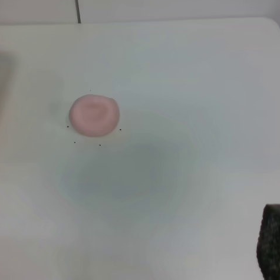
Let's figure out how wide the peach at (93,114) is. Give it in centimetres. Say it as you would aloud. seven centimetres
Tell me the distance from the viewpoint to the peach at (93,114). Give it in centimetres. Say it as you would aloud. forty-nine centimetres
